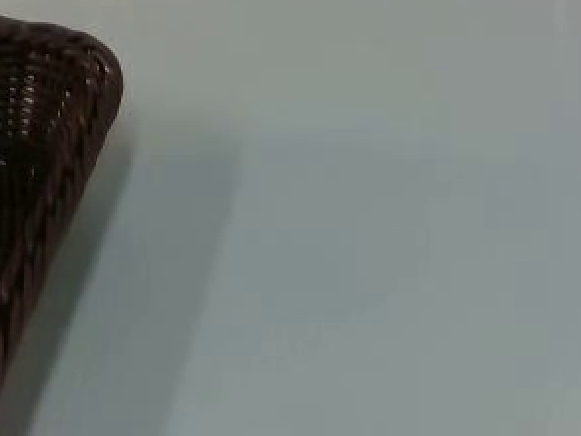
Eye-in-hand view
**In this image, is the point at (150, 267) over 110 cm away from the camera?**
no

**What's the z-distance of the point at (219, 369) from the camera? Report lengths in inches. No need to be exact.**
19 in from the camera.

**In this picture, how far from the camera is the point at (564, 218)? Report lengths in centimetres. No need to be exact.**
Around 54 cm.

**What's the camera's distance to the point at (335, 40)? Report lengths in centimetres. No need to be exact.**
It's 64 cm away.

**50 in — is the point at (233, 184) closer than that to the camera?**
yes

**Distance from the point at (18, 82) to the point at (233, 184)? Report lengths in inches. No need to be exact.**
The distance is about 4 in.

